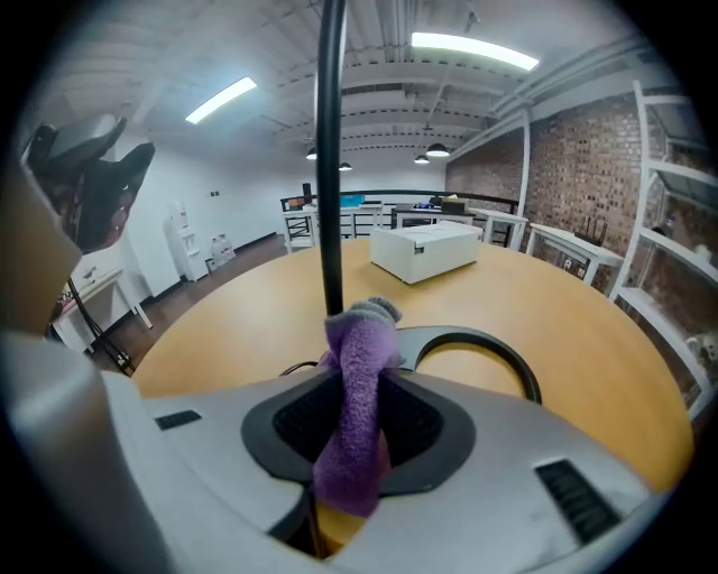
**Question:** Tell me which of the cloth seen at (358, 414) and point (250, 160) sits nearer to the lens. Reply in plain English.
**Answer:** the cloth seen at (358, 414)

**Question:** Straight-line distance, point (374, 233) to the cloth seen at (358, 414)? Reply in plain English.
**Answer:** Around 33.1cm, point to point.

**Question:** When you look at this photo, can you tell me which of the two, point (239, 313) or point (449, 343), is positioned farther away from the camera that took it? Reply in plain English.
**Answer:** Point (239, 313) is deeper.

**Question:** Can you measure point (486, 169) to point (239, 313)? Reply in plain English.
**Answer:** Close to 486.0cm.

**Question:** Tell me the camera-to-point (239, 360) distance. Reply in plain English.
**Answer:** Looks like 15.6cm.

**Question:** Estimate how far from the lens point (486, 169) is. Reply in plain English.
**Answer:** It's roughly 289.1cm from the lens.

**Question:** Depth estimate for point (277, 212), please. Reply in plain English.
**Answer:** It's roughly 436.6cm from the lens.

